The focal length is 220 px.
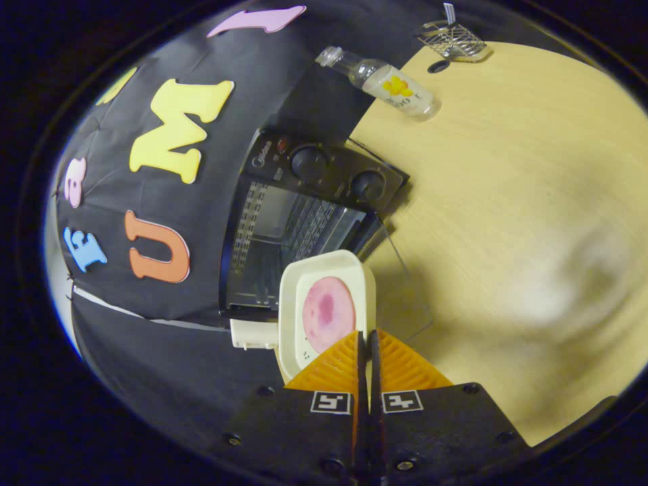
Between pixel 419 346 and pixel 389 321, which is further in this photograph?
pixel 389 321

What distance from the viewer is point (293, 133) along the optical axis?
0.593 feet

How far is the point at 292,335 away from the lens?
23.7 centimetres

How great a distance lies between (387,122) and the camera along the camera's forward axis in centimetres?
34.2

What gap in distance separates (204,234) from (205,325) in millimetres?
487

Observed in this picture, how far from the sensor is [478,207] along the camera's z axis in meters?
0.174

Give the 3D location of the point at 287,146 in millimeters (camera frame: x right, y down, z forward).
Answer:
(-38, -103, 186)

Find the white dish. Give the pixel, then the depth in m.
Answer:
(292,306), 0.249 m

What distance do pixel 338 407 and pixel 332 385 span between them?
23 mm

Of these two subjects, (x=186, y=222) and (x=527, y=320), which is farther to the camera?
(x=186, y=222)

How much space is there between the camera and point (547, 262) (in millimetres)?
103

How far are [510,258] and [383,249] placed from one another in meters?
0.172

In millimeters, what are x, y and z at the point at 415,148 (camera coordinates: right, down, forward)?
(126, -158, 268)

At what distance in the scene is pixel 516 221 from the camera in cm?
13.6

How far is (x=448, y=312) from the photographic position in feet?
0.599

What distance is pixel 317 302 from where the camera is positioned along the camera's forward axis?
8.10 inches

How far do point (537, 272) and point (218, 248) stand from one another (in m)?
0.792
